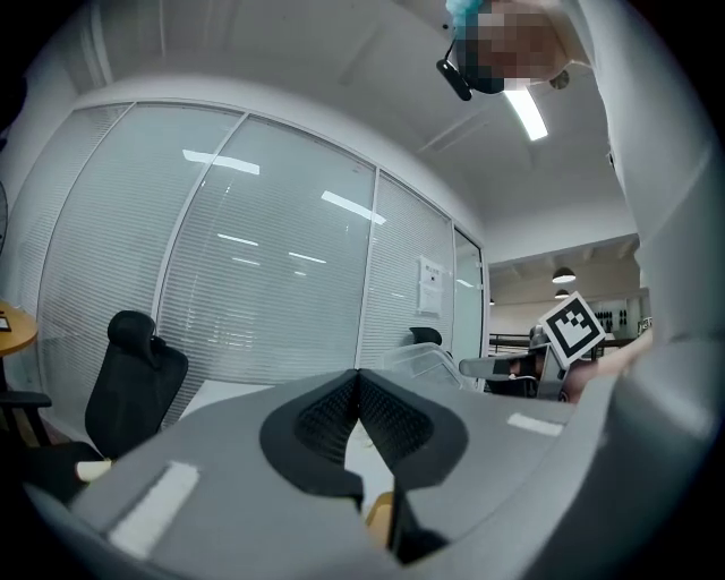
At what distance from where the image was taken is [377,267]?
116.6cm

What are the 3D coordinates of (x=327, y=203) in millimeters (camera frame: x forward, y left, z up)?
(1019, 202, 543)

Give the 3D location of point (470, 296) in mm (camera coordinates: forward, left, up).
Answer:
(1962, -1423, -107)

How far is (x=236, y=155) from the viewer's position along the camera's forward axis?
2.388 ft

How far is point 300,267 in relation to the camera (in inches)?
35.24

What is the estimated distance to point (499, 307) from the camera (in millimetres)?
4998

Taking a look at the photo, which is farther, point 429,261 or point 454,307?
point 454,307

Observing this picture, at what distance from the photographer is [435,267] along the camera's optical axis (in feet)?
5.001

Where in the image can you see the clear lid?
(424, 361)

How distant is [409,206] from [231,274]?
1.470 metres

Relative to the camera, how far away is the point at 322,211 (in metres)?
0.993

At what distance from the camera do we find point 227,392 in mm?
543

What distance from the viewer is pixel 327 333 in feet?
3.063

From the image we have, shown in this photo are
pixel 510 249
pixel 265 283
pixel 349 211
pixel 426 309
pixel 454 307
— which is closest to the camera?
pixel 265 283

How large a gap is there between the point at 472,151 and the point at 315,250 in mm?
2760

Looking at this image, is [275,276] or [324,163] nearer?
[275,276]

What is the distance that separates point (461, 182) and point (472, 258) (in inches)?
51.09

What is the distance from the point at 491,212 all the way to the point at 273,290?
3472 mm
